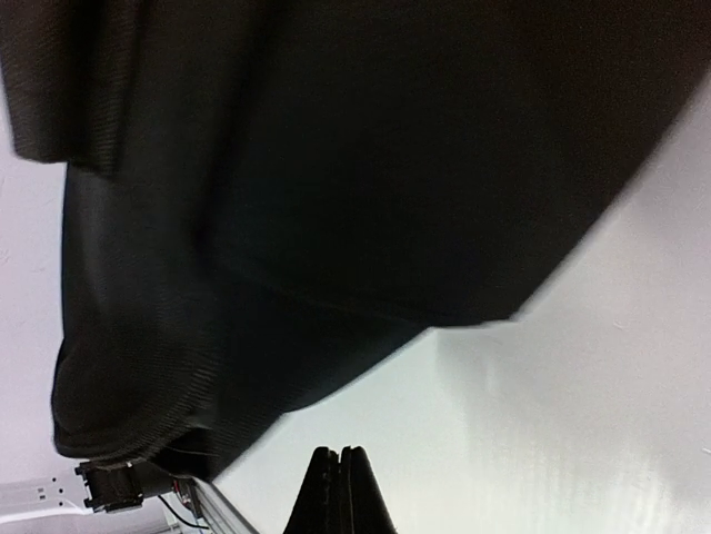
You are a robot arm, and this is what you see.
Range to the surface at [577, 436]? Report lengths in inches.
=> 3.7 in.
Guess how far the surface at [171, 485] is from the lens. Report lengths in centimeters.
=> 45.8 cm.
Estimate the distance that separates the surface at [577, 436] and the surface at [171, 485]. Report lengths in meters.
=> 0.556 m.
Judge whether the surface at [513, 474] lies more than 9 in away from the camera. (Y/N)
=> N.
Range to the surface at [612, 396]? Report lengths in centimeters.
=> 8.7 cm.
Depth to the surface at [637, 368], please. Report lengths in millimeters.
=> 81 mm.
